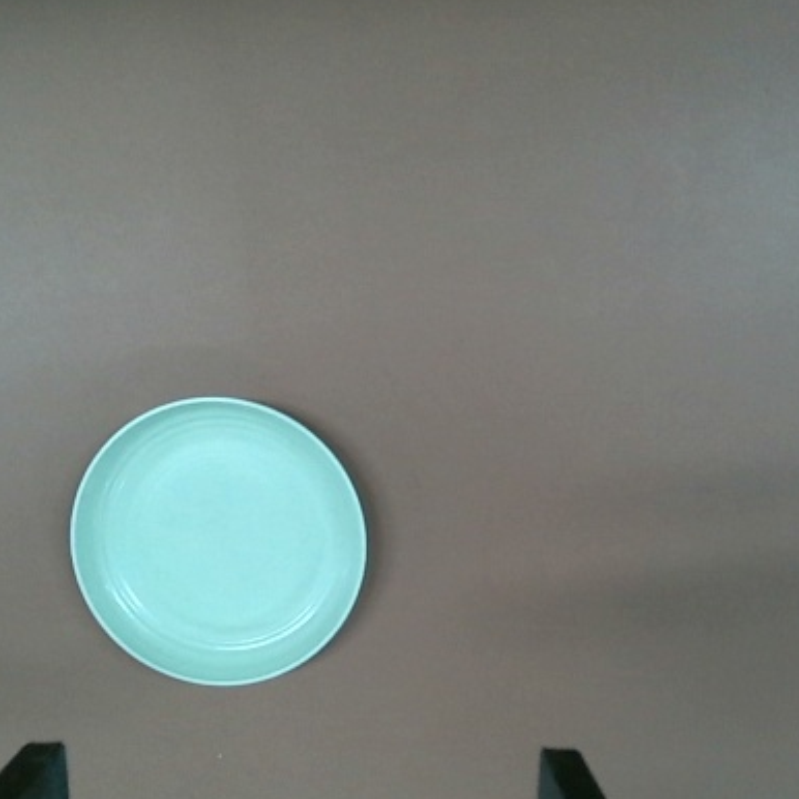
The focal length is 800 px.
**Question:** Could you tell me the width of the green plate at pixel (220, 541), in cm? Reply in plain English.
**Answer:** The green plate at pixel (220, 541) has a width of 20.0cm.

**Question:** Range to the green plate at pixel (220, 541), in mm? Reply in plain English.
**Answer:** The z-distance from the camera to the green plate at pixel (220, 541) is 557mm.

